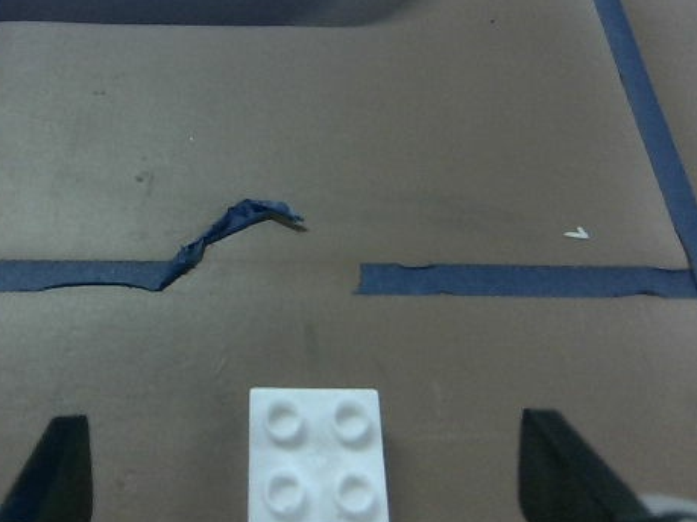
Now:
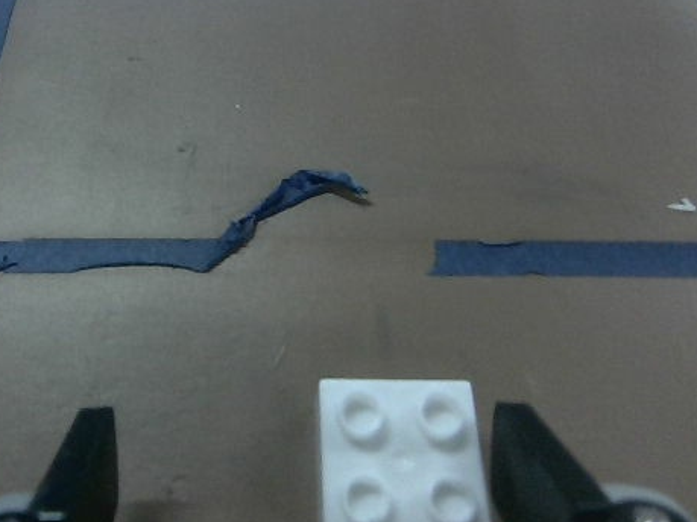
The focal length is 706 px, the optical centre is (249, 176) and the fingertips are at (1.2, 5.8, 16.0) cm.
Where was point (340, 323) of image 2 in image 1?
[274, 337]
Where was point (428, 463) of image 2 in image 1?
[338, 459]
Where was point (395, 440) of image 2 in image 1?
[311, 440]
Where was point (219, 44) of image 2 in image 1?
[176, 80]
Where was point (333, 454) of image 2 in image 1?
[259, 452]
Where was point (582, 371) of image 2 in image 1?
[480, 379]
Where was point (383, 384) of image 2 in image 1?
[303, 392]
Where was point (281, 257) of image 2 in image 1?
[225, 277]
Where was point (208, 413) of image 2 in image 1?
[157, 416]
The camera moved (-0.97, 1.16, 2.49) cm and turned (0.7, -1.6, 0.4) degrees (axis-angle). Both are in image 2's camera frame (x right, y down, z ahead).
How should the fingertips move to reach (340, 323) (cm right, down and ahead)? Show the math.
Same point in image 1: (274, 337)
Lens distortion: small
Corrected for the turn = (274, 337) rotated by (-0.7, 1.6, -0.4) degrees = (295, 346)
Parallax in x = 295 - 340 = -45 px
Pixels from centre = 295 - 249 = 46 px
Depth = (focal length * move right - pixels from centre * move ahead) / parallax = (706 * (-0.97) - 46 * 2.49) / (-45) = (-684.82 - 114.54) / (-45) = -799.36 / (-45) = 17.8 cm
Right of the camera = (x - centre x) * depth / focal length = (340 - 249) * 17.8 / 706 = 2.3 cm
Down from the camera = (y - centre y) * depth / focal length = (323 - 176) * 17.8 / 706 = 3.7 cm
From the fingertips = (right, down, depth) - fingertips = (2.3, 3.7, 17.8) - (1.2, 5.8, 16.0) = (1.1, -2.1, 1.8) cm
If I closed now, would that point be between the fingertips? no
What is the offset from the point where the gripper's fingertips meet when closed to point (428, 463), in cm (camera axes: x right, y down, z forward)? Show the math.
Same point in image 1: (338, 459)
Lens distortion: small
Corrected for the turn = (338, 459) rotated by (-0.7, 1.6, -0.4) degrees = (361, 470)
Parallax in x = 361 - 428 = -67 px
Pixels from centre = 361 - 249 = 112 px
Depth = (focal length * move right - pixels from centre * move ahead) / parallax = (706 * (-0.97) - 112 * 2.49) / (-67) = (-684.82 - 278.88) / (-67) = -963.7 / (-67) = 14.4 cm
Right of the camera = (x - centre x) * depth / focal length = (428 - 249) * 14.4 / 706 = 3.7 cm
Down from the camera = (y - centre y) * depth / focal length = (463 - 176) * 14.4 / 706 = 5.9 cm
From the fingertips = (right, down, depth) - fingertips = (3.7, 5.9, 14.4) - (1.2, 5.8, 16.0) = (2.5, 0.1, -1.6) cm
If I closed now, would that point be between the fingertips? maybe
